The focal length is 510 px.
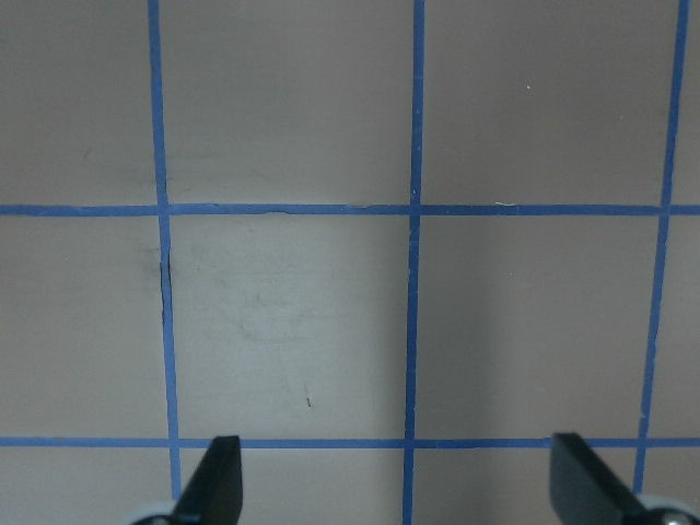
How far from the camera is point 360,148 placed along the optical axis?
0.476 m

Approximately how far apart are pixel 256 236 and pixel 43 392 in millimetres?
269

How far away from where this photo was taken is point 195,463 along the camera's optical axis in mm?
519

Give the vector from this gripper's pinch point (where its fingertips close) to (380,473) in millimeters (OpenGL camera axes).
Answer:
(14, -160, -362)

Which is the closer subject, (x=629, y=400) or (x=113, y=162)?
(x=113, y=162)

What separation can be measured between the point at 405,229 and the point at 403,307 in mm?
78

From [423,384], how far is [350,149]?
0.243m

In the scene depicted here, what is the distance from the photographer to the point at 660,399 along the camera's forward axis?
513mm

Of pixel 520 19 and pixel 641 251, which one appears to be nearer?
pixel 520 19

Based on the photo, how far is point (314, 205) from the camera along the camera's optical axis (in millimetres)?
481

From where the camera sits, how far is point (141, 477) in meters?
0.521

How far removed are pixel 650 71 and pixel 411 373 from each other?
363 millimetres

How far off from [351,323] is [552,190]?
0.760 ft

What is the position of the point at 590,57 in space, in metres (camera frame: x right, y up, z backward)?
(0.217, 0.189, -0.465)

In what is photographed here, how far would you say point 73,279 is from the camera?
49.1 cm

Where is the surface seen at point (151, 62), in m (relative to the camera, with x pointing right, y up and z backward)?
(-0.186, 0.183, -0.463)

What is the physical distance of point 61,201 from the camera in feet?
1.577

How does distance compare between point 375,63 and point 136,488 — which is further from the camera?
point 136,488

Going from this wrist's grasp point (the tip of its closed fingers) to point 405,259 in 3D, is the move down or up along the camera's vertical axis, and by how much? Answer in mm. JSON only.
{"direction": "up", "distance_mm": 60}

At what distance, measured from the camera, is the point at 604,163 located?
0.479m

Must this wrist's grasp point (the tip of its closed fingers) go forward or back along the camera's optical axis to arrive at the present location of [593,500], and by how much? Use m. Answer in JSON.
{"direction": "back", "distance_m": 0.042}

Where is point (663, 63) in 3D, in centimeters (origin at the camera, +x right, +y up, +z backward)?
(28.6, 18.3, -46.6)

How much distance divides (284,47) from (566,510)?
0.435 meters

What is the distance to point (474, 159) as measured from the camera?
18.82 inches

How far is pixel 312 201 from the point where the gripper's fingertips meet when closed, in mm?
346
